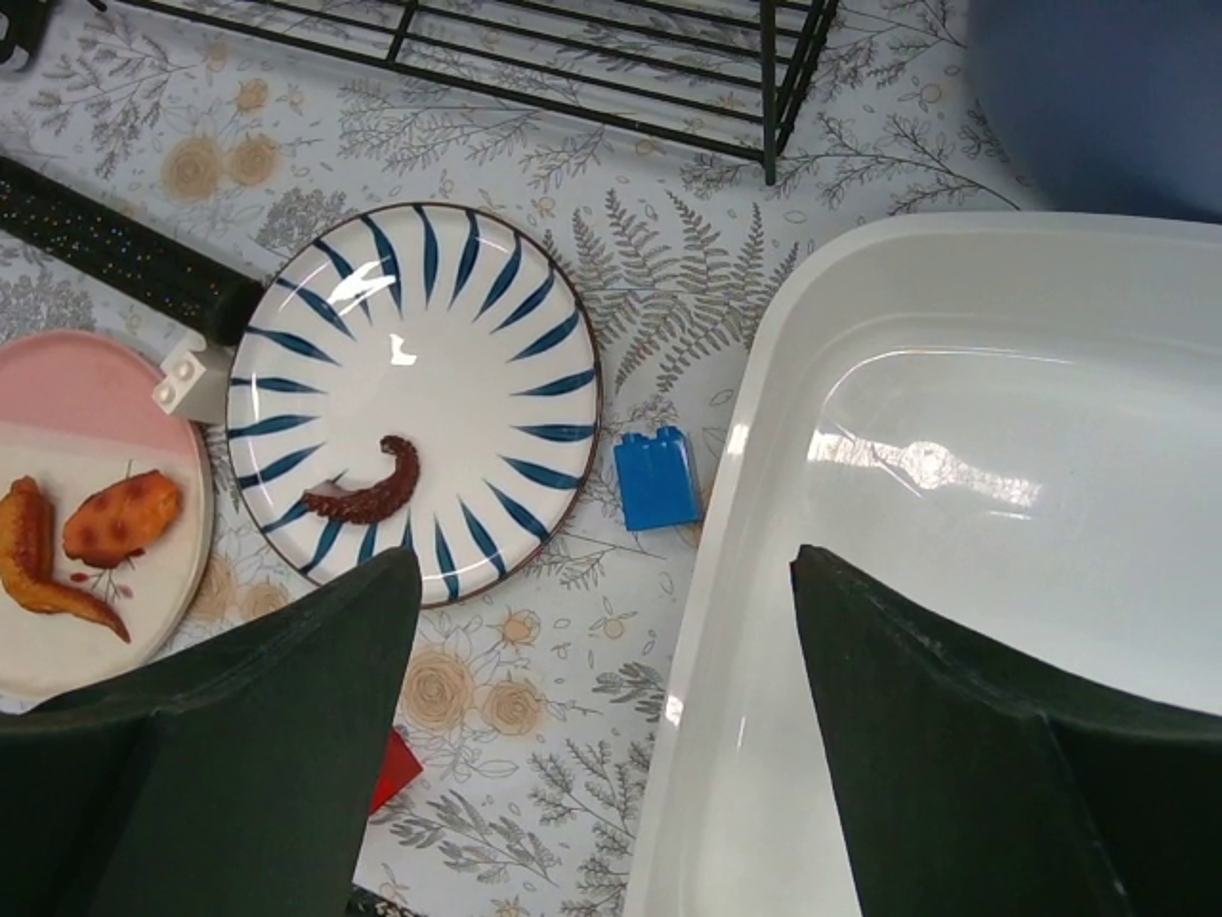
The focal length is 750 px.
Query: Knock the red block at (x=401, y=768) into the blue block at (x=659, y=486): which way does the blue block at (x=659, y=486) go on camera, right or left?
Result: right
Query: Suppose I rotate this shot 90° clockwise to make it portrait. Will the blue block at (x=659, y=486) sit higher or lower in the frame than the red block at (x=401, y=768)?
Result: lower
